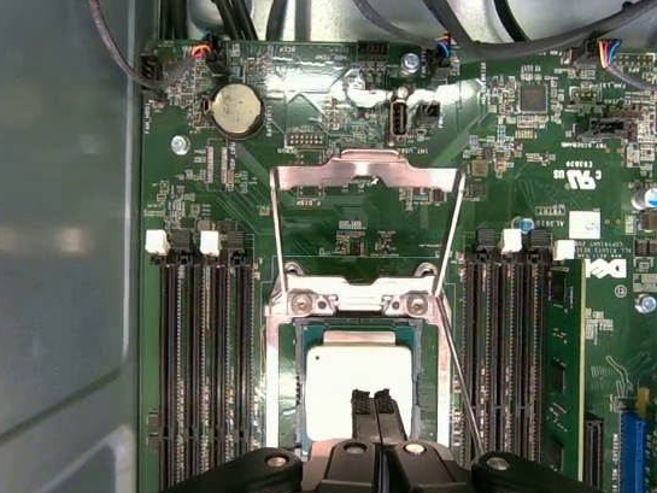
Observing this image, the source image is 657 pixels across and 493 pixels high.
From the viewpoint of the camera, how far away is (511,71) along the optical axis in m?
0.200

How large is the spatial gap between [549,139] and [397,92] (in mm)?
69

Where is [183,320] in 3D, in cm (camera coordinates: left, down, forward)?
(6.0, 3.0, 20.0)

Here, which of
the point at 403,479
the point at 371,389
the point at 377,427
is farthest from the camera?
the point at 371,389

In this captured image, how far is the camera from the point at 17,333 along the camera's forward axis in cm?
13.1

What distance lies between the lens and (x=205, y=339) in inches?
7.89

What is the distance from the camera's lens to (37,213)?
14.1 centimetres

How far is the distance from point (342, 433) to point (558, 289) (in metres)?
0.102

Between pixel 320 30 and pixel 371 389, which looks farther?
pixel 320 30

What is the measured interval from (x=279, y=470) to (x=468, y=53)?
0.162m

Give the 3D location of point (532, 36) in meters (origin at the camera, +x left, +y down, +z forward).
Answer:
(-0.093, -0.096, 0.213)

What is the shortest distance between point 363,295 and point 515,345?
0.221ft

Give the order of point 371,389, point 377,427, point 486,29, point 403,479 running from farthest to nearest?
point 486,29
point 371,389
point 377,427
point 403,479

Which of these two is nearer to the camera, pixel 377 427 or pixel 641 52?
pixel 377 427

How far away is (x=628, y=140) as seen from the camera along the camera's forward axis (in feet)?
0.650

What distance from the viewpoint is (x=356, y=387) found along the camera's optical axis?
0.630ft

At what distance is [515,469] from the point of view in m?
0.103

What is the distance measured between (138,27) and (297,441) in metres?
0.184

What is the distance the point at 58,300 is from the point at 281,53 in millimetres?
128

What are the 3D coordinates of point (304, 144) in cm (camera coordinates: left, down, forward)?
(1.0, -4.3, 20.2)

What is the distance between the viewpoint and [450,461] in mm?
108

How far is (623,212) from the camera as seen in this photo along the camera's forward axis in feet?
0.651

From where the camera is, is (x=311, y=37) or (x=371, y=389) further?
(x=311, y=37)
